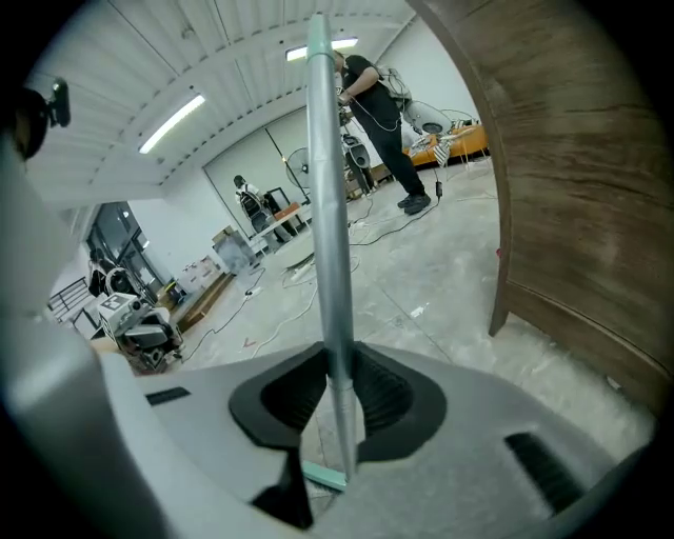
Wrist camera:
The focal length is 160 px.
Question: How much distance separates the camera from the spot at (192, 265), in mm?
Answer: 2831

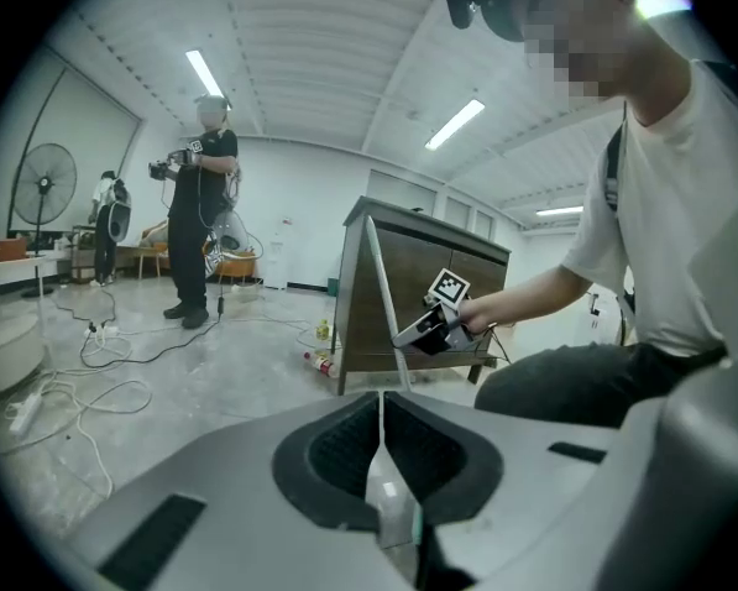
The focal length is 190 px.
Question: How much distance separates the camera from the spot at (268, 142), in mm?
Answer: 2762

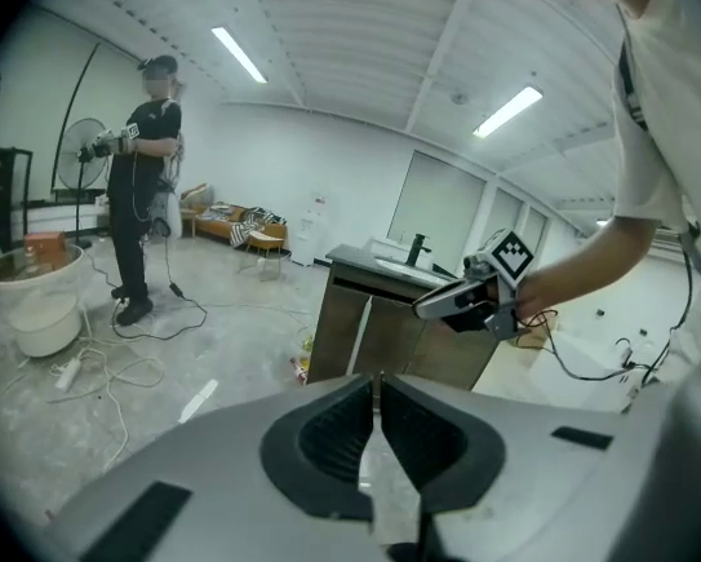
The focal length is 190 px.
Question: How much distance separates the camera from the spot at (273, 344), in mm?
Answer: 1283

